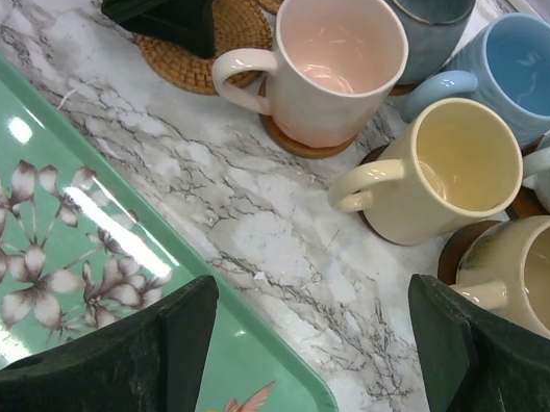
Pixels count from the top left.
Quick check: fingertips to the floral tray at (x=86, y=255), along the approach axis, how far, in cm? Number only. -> 8.5
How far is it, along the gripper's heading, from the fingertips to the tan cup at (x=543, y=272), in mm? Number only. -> 100
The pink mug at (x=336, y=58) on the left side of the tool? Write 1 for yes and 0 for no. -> 0
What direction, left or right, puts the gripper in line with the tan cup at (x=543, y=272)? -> right
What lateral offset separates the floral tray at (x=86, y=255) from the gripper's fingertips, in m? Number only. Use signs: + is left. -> 0.158
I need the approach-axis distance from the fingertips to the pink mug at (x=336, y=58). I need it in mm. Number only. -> 225
